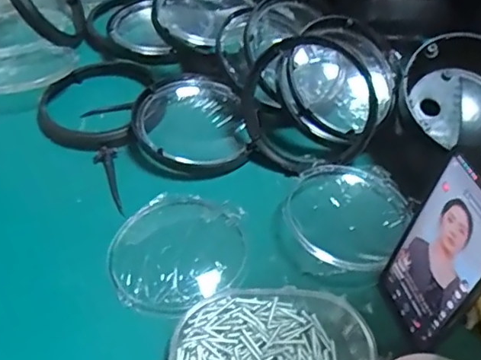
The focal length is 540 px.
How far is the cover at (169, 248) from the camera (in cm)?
48.5
